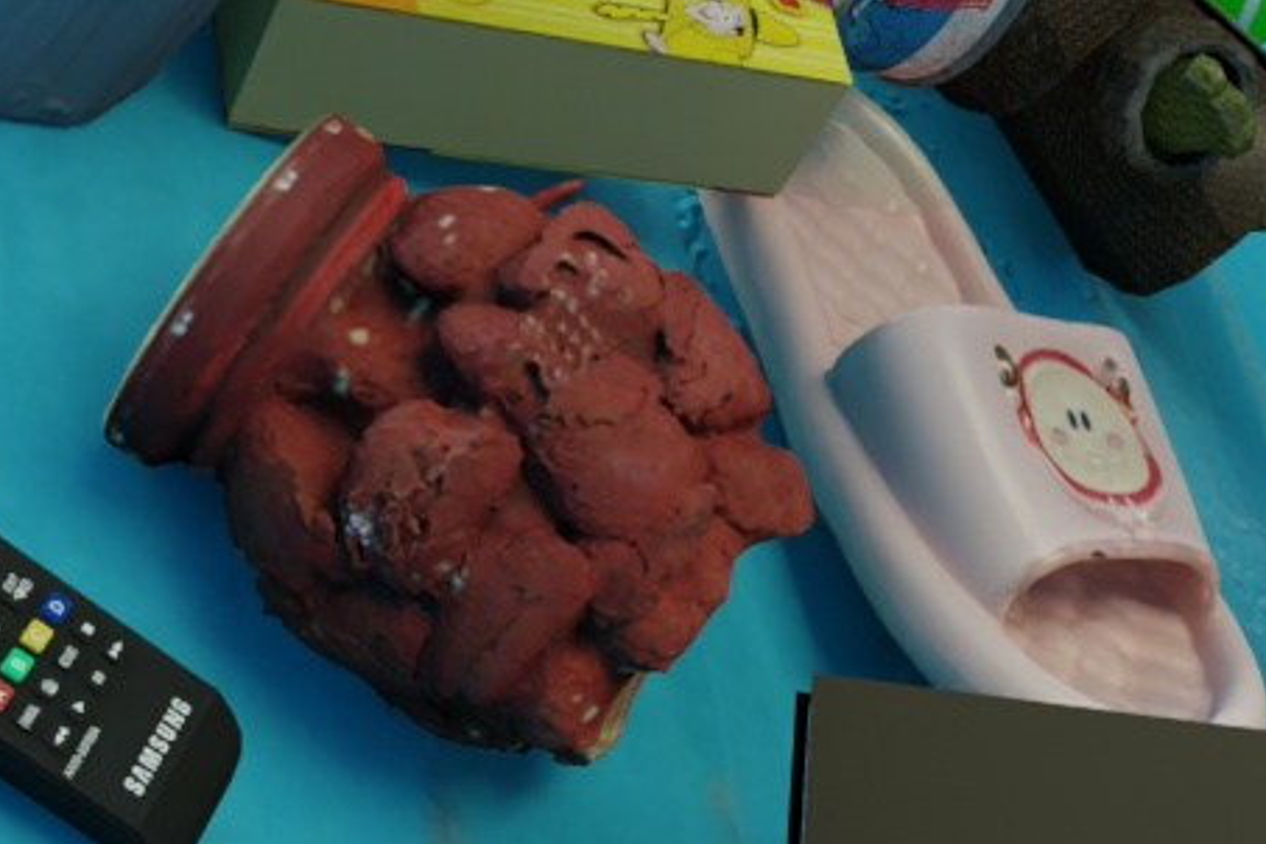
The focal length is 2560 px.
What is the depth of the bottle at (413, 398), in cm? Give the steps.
Edges: (229, 218), (700, 631)
True size ≈ 11.3 cm
Size in pixels = √((700 − 229)² + (631 − 218)²) = 626 px
Distance = focal length × true size / size in pixels = 2560 × 11.3 / 626 = 46.2 cm
